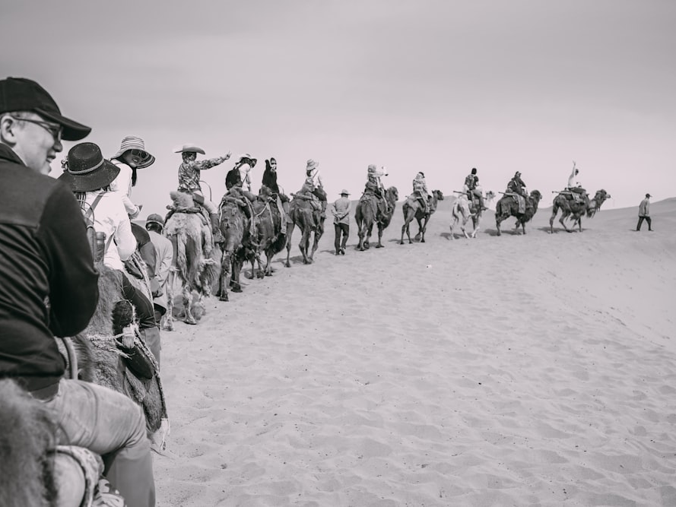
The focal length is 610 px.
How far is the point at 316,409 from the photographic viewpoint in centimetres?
631

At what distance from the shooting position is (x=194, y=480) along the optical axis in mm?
4791

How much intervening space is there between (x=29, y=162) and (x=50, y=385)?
780 mm

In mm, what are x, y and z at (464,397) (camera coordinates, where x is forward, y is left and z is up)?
(6869, -1435, -1625)

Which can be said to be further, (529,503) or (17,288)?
(529,503)

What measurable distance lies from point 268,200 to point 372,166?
20.3ft

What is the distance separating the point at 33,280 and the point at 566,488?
444 cm

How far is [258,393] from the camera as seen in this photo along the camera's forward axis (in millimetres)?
6845

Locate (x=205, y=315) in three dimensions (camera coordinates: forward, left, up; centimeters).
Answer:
(1071, 235, -109)

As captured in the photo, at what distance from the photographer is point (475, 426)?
6.08m

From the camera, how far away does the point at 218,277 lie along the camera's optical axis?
36.7 feet

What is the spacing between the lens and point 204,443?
18.1 feet

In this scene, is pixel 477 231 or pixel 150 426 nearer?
pixel 150 426

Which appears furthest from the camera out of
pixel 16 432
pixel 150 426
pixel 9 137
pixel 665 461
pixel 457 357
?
pixel 457 357

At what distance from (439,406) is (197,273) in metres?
5.01

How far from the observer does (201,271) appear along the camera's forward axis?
10278 mm

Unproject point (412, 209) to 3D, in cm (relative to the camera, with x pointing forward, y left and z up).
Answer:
(2053, -252, 149)

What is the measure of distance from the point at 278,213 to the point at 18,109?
1209cm

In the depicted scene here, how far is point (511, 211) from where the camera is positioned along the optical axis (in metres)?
23.9

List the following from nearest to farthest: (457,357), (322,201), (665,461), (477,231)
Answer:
1. (665,461)
2. (457,357)
3. (322,201)
4. (477,231)

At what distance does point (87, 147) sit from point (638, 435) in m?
5.79

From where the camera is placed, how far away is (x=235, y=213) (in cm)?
1209

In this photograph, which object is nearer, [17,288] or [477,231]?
[17,288]
